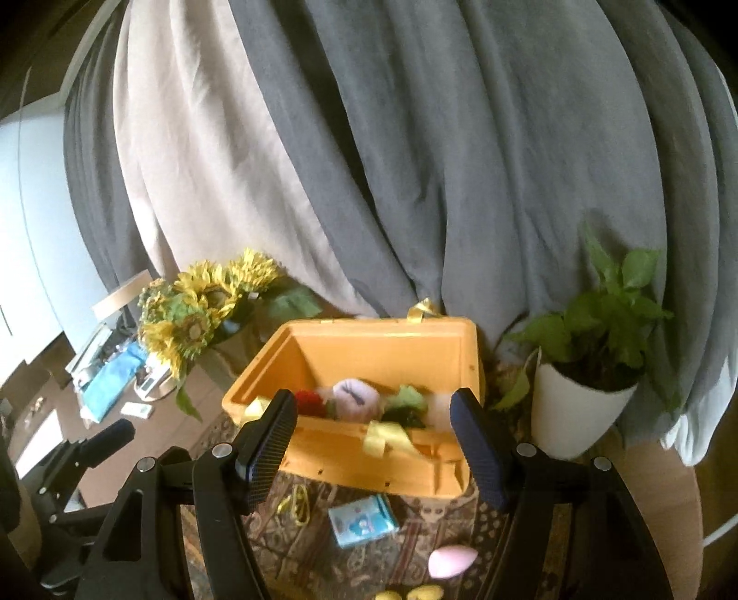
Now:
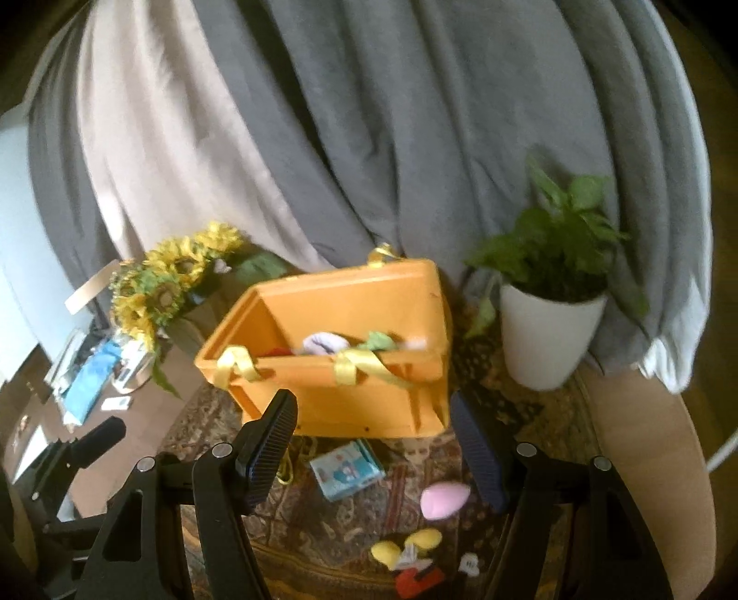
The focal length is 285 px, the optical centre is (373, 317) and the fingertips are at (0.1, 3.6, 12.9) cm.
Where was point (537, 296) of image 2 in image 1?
[573, 379]
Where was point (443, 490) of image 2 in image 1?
[451, 551]
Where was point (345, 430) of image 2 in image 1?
[366, 482]
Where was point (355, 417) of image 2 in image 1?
[376, 470]
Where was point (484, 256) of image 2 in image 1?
[527, 337]
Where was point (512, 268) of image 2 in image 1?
[554, 351]
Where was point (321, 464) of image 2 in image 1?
[338, 514]
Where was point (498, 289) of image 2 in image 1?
[536, 365]
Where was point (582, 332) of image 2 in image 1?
[610, 413]
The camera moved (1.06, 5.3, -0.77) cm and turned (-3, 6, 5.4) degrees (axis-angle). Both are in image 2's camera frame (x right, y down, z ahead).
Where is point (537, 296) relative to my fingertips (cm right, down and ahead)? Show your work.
In image 1: (573, 379)
Lens distortion: too large to triangulate
Depth ≈ 27.4 cm
Right of the camera ≈ 17.9 cm
Down from the camera ≈ -2.3 cm
From the fingertips = (right, down, depth) − fingertips = (17.9, -2.3, 27.4) − (0.1, 3.6, 12.9) = (17.8, -5.9, 14.5) cm
Would the fingertips close on that exact spot? no
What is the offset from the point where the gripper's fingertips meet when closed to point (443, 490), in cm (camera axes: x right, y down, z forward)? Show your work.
In image 1: (451, 551)
Lens distortion: too large to triangulate
Depth ≈ 23.5 cm
Right of the camera ≈ 6.8 cm
Down from the camera ≈ 16.8 cm
From the fingertips = (right, down, depth) − fingertips = (6.8, 16.8, 23.5) − (0.1, 3.6, 12.9) = (6.7, 13.2, 10.6) cm
Would the fingertips close on that exact spot? no
